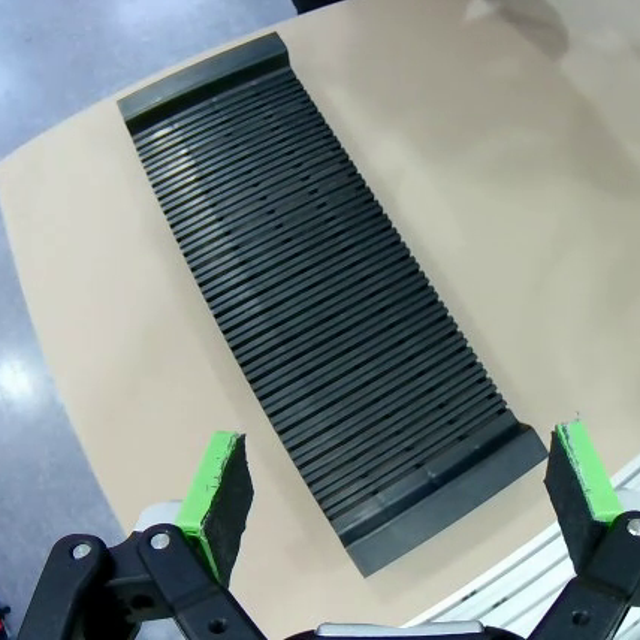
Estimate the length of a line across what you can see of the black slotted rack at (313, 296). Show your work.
Actual size ≈ 17.7 cm
Opposite edges: (230, 348), (403, 241)
Apparent size = sqrt((403 - 230)^2 + (348 - 241)^2) = 203 px
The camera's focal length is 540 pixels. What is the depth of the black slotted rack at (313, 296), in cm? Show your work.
Distance = focal length * actual size / apparent size = 540 * 17.7 / 203 = 47.1 cm
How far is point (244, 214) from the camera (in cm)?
46.8
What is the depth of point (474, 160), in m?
0.55
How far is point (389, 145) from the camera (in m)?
0.54
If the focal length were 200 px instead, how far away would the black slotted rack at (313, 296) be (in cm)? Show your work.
Distance = focal length * actual size / apparent size = 200 * 17.7 / 203 = 17.4 cm
